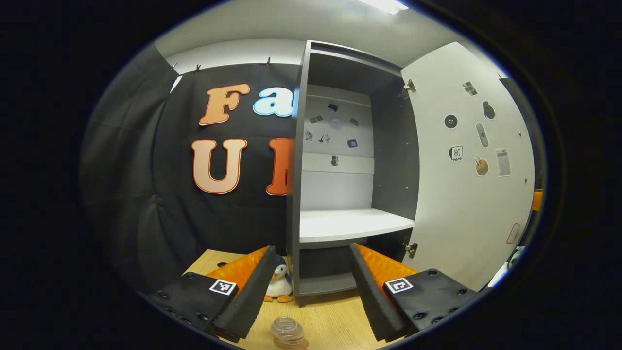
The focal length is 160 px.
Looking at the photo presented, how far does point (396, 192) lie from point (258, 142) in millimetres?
597

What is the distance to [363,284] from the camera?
0.082m

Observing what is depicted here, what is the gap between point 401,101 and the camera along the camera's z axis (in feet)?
1.343

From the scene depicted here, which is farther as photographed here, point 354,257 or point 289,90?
point 289,90

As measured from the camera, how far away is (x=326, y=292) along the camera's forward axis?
0.926 ft

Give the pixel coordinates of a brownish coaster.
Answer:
(302,344)

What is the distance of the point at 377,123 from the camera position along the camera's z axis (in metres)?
0.580

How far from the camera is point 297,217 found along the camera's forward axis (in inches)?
11.04

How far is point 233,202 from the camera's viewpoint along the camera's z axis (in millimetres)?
636

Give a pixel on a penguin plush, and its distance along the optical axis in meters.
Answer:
[279,285], 0.354 meters

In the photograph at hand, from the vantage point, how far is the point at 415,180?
36.9cm

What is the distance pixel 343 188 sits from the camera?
23.37 inches

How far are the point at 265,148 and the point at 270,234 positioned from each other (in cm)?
44.4

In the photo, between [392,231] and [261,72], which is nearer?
[392,231]

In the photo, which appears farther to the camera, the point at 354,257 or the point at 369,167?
the point at 369,167

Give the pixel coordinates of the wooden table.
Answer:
(330,316)

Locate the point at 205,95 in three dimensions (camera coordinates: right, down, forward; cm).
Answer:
(-62.3, -55.9, 64.3)

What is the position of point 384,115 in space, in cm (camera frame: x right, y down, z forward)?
(29.3, -28.4, 52.4)

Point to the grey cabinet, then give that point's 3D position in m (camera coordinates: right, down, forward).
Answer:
(296, 194), at (-0.026, 0.034, 0.287)

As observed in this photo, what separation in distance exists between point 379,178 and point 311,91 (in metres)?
0.506

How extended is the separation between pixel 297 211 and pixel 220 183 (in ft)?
1.698

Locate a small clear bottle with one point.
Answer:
[287,331]
